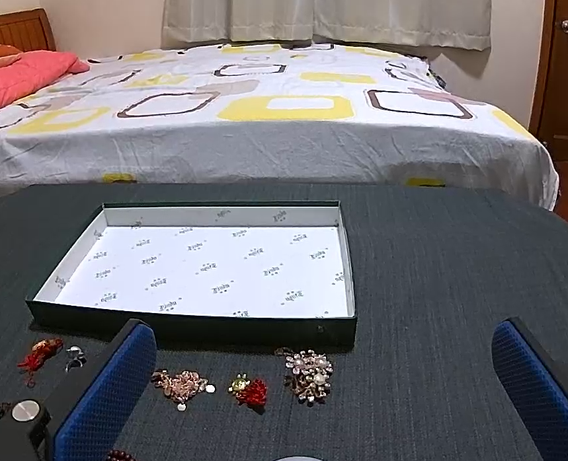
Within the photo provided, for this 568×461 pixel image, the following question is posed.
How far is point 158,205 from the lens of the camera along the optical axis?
52.4 cm

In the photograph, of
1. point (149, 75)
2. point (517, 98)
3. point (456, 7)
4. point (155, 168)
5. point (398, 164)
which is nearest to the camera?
point (398, 164)

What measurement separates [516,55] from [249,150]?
186.9 cm

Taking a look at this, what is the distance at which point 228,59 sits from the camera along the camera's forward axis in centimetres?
151.3

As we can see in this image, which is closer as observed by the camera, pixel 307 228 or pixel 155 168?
pixel 307 228

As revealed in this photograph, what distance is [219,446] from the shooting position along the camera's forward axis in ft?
0.872

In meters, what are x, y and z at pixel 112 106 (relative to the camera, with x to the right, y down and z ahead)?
(-0.441, -0.305, 0.934)

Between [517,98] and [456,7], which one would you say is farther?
[517,98]

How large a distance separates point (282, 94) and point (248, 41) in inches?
47.23

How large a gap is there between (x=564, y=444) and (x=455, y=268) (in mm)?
401

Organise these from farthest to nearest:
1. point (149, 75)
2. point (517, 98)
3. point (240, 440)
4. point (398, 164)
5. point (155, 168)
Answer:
1. point (517, 98)
2. point (149, 75)
3. point (155, 168)
4. point (398, 164)
5. point (240, 440)

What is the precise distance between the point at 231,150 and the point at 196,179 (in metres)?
0.083

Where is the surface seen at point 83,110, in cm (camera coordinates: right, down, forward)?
(-51.8, -29.6, 92.0)

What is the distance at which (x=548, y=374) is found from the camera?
0.076 metres

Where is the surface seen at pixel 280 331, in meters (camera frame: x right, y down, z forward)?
(-0.004, 0.085, 0.337)

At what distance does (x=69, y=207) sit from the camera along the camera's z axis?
628 mm

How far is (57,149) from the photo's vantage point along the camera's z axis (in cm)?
75.4

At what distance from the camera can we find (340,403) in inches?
11.62

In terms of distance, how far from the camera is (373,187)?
651 millimetres

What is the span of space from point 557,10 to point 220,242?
87.20 inches

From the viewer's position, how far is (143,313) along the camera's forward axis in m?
0.338

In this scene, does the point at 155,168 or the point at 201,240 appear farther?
the point at 155,168

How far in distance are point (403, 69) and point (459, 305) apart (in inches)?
48.52
